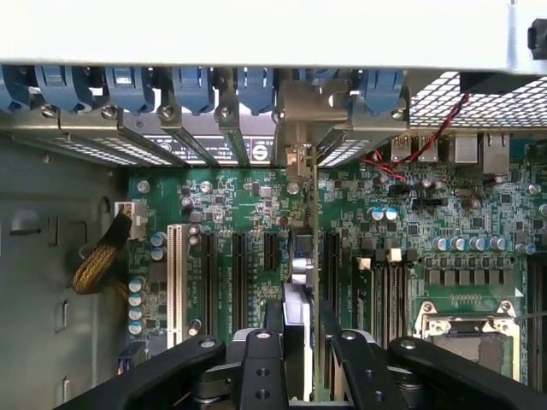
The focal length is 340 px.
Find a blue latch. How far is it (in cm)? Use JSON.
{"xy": [130, 83], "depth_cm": 10.3}
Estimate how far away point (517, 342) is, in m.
0.231
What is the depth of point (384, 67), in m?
0.079
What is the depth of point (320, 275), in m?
0.226
